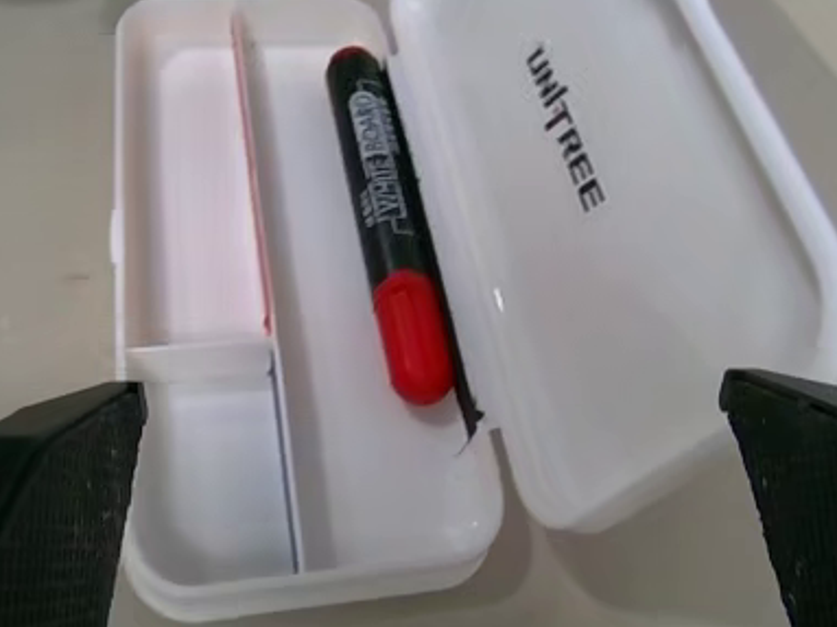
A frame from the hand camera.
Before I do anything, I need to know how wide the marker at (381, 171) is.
0.017 m
